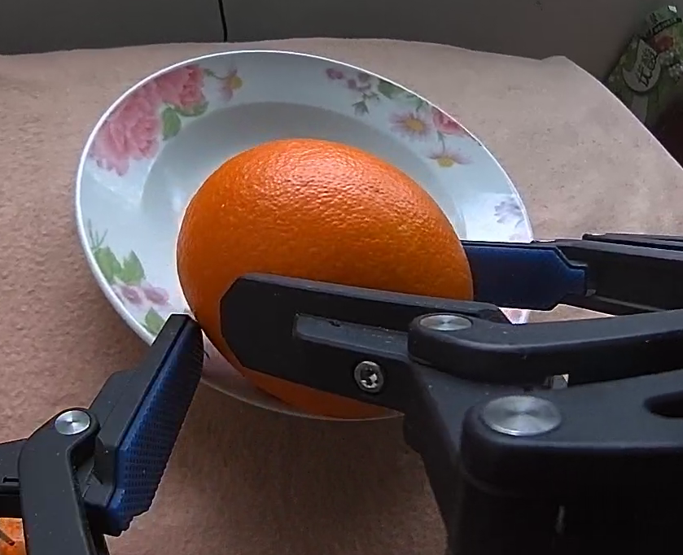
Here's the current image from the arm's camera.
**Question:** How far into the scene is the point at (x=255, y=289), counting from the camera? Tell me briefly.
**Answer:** That's 86 millimetres.

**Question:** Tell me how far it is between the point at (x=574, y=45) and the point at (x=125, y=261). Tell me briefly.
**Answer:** I get 730 millimetres.

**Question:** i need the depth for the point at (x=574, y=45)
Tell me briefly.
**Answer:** I'd say 637 millimetres.

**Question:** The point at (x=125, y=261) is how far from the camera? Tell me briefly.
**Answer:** The point at (x=125, y=261) sits about 145 millimetres away.

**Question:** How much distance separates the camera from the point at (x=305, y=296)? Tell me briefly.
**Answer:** About 82 millimetres from the camera.

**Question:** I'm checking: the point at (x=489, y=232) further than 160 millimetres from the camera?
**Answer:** Yes

